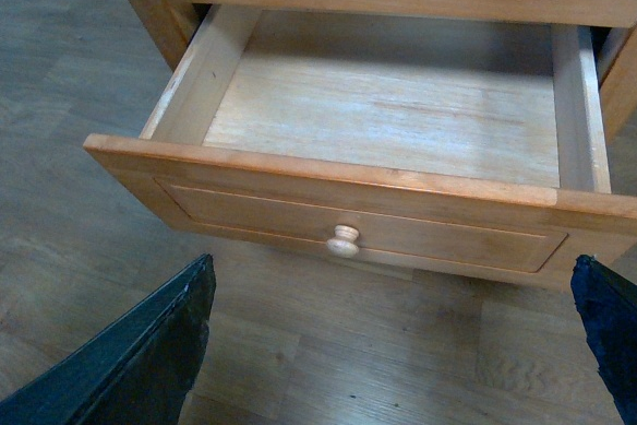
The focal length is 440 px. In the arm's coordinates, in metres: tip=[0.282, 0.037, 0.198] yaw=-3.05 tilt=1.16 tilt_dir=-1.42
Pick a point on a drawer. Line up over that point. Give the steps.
Drawer: at (274, 212)
Going straight down, the gripper lands: below the image
Offset right in the image ≈ -0.087 m
Offset up in the image ≈ 0.126 m
Image right, in the arm's axes = (cos(yaw), sin(yaw)) = (cos(-3.05), sin(-3.05)) = (-0.996, -0.091)
Image up, in the arm's axes = (-sin(yaw), cos(yaw)) = (0.091, -0.996)
Move = offset right * image right + offset up * image up = -0.087 * (-0.996, -0.091) + 0.126 * (0.091, -0.996) = (0.098, -0.118) m
New position = tip + move = (0.282, 0.037) + (0.098, -0.118) = (0.380, -0.081) m
Distance to move = sqrt(0.098^2 + (-0.118)^2) = 0.153 m
Lined up to begin with (within 0.02 m)? 0.153 >= 0.02, so no
